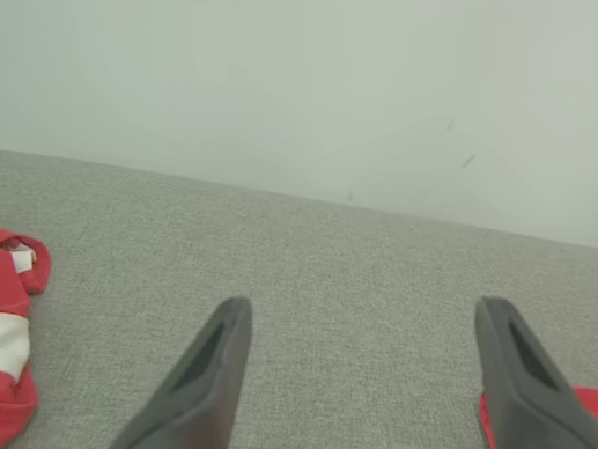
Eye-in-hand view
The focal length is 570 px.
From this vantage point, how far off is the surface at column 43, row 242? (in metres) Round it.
The camera is 0.32 metres from the surface at column 43, row 242.
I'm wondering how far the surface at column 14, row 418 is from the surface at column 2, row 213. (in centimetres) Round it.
I'd say 17 centimetres.
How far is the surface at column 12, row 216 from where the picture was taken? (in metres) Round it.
Estimated at 0.34 metres.
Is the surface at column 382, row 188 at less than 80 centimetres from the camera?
yes
